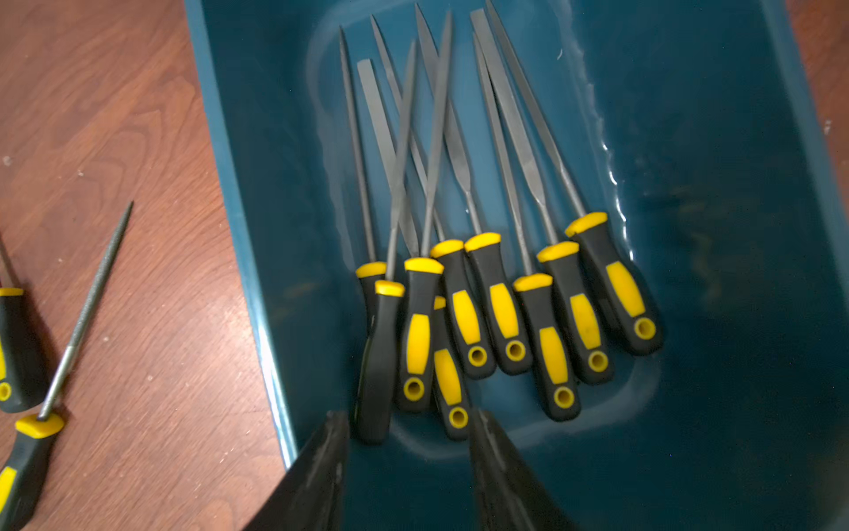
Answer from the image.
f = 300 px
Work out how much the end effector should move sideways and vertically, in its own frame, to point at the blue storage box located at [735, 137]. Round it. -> It's 10 centimetres to the right and 8 centimetres up in the gripper's frame.
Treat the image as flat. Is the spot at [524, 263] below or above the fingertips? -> In the image, the spot at [524, 263] is above the fingertips.
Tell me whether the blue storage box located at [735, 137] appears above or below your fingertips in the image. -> In the image, the blue storage box located at [735, 137] is above the fingertips.
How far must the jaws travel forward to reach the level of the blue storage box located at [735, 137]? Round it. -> It's 4 centimetres.
